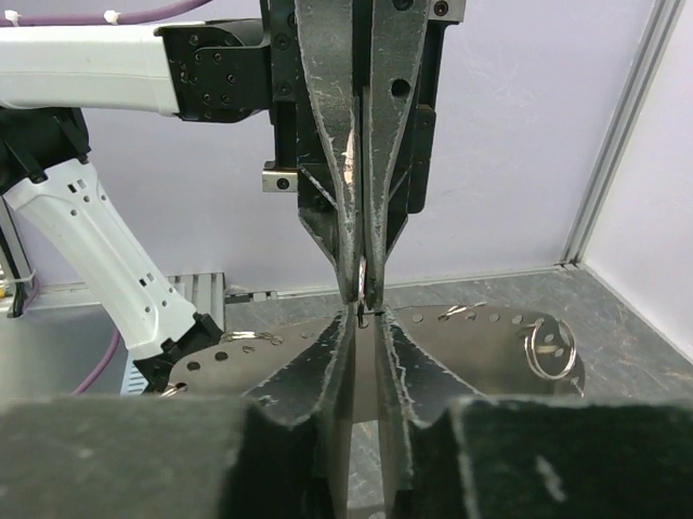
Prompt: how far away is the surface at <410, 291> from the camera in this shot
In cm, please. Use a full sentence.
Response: From the viewpoint of this photo, the surface at <410, 291> is 82.6cm away.

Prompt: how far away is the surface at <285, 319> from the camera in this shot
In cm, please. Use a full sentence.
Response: From the viewpoint of this photo, the surface at <285, 319> is 75.0cm away.

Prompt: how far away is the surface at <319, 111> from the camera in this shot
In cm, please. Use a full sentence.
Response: From the viewpoint of this photo, the surface at <319, 111> is 17.1cm away.

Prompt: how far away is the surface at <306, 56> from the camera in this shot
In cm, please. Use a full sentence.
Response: From the viewpoint of this photo, the surface at <306, 56> is 17.3cm away.

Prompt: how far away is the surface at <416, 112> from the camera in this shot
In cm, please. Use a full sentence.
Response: From the viewpoint of this photo, the surface at <416, 112> is 19.9cm away.

